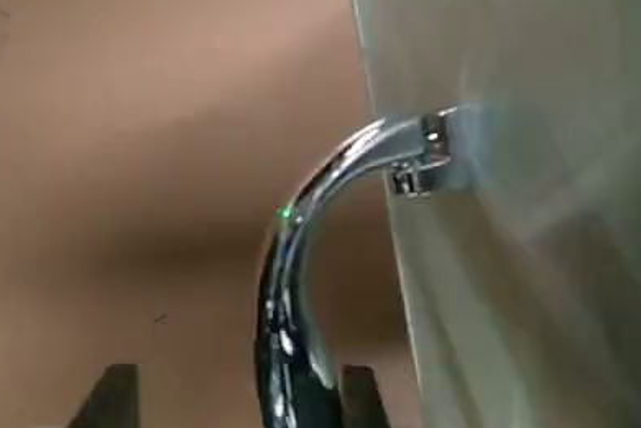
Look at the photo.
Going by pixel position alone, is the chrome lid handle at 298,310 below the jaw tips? No.
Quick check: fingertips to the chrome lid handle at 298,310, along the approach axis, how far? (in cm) 0.5 cm.
